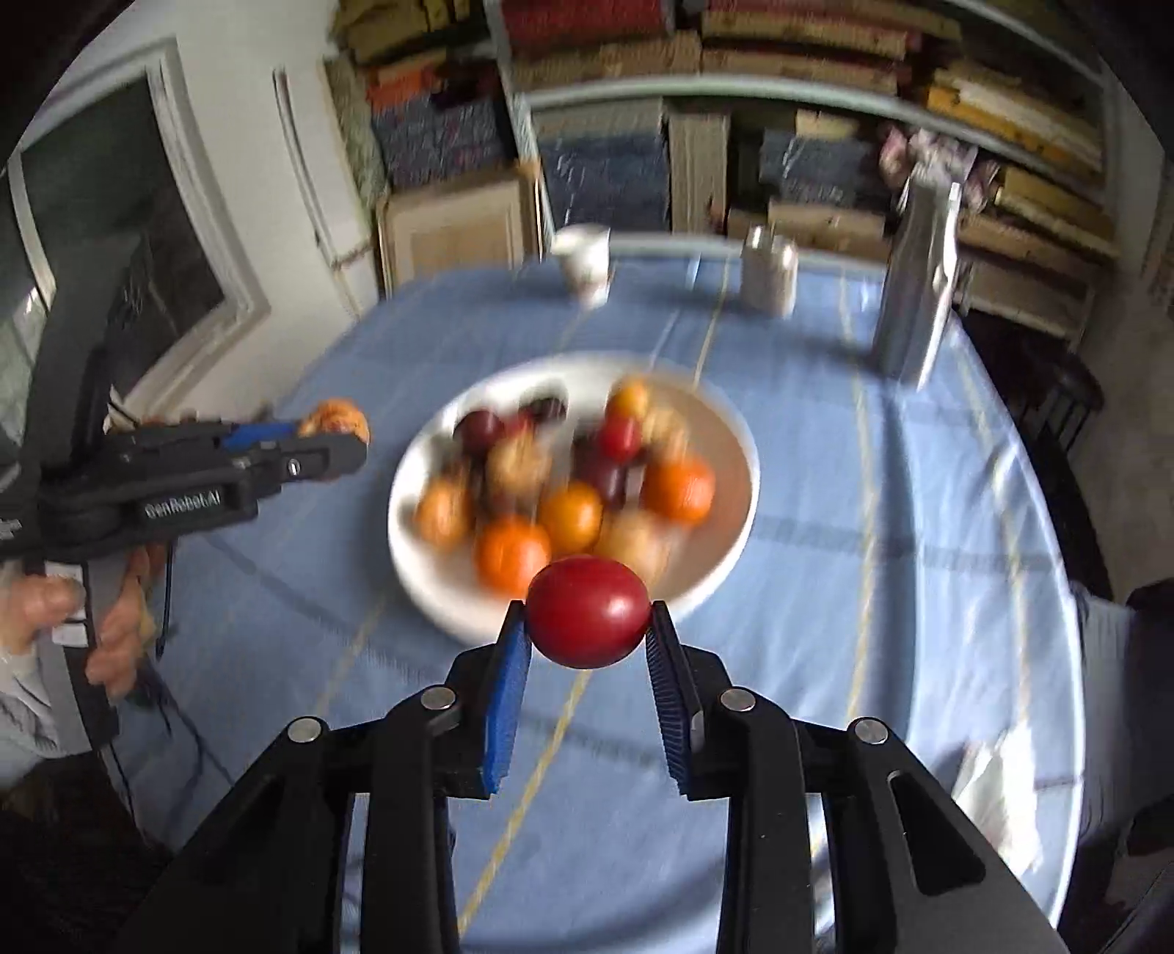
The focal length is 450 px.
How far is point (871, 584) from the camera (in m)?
0.25
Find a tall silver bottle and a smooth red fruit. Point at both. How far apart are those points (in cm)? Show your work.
Tall silver bottle: pixel (918, 287), depth: about 29.5 cm
Smooth red fruit: pixel (589, 610), depth: about 10.8 cm
Gap across the image: about 36.9 cm
Depth gap = 29.5 - 10.8 = 18.7 cm
Straight-line distance = sqrt(gap across the image^2 + depth gap^2) = sqrt(36.9^2 + 18.7^2) = 41.4 cm
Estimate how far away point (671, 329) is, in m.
0.47
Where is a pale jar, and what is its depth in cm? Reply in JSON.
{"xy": [769, 272], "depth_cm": 41.9}
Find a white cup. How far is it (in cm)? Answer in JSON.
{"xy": [584, 261], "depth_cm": 49.5}
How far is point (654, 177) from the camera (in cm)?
108.3
